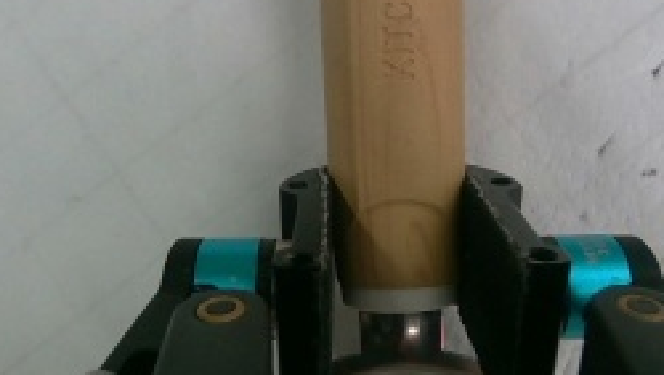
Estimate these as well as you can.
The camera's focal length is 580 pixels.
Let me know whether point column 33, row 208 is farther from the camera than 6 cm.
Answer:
yes
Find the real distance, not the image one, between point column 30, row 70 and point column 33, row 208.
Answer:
around 2.9 cm
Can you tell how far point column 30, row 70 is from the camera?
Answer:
around 11.9 cm
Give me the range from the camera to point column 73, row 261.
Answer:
around 11.7 cm
